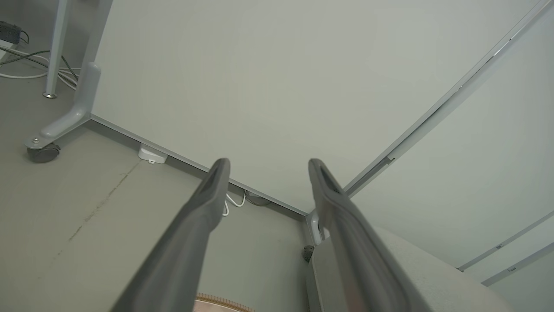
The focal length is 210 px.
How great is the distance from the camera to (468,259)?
127.8 cm

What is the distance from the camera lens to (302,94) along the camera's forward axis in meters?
0.671

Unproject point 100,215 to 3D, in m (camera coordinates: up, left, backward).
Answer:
(-0.171, 0.460, -0.534)

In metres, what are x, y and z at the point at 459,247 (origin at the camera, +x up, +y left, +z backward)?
(-0.572, -1.072, -1.191)

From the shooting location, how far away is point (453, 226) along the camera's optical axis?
3.538 feet

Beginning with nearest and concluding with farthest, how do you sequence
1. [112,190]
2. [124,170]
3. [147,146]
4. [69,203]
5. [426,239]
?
[69,203], [112,190], [124,170], [147,146], [426,239]

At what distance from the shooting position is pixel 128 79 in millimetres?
613

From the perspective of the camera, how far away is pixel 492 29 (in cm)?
58.9

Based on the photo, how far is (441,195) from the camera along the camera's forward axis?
3.111 feet

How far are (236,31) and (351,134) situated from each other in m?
0.501

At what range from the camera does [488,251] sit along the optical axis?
48.00 inches

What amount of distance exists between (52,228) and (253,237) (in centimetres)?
56.3

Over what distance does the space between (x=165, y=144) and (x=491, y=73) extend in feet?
3.681

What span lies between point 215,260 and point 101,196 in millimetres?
372

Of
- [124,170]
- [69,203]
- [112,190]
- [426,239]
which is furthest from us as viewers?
[426,239]

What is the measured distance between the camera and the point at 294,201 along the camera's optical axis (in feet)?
3.042

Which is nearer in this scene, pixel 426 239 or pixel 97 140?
pixel 97 140

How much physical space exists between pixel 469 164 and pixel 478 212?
0.373 m

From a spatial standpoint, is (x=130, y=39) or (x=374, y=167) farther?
(x=374, y=167)

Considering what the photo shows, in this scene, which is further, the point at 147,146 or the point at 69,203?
the point at 147,146

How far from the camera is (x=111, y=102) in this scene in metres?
0.646

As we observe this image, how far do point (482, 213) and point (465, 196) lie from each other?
223 millimetres

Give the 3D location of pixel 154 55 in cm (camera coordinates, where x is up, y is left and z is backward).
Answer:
(26.7, 34.5, -58.4)
